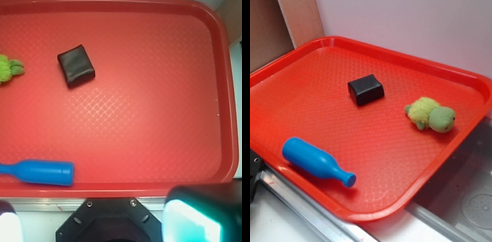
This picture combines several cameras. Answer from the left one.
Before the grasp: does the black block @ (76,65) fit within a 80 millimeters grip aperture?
yes
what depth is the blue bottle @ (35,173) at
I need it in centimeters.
25.7 centimeters
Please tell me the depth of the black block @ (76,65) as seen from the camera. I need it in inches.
10.4 inches
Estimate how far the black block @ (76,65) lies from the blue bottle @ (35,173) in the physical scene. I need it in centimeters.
15.4 centimeters
